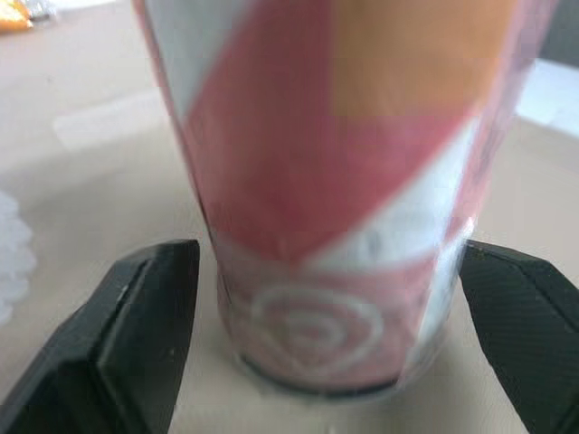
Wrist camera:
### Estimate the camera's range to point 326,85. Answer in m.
roughly 0.052 m

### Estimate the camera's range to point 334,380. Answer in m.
roughly 0.084 m

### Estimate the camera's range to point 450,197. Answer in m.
roughly 0.067 m

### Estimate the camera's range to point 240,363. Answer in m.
roughly 0.089 m

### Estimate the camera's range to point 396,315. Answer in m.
roughly 0.071 m

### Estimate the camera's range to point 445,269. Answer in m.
roughly 0.075 m

